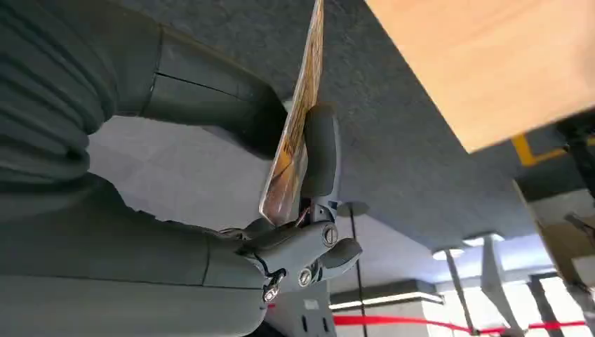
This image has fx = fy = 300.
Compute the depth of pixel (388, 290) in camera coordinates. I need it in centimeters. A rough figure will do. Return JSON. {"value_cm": 475}
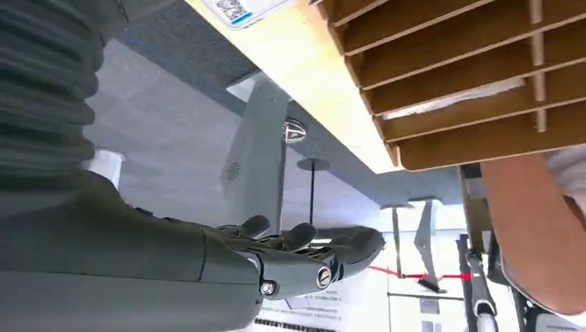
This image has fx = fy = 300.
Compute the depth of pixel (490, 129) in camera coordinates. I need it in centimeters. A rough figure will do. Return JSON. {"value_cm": 22}
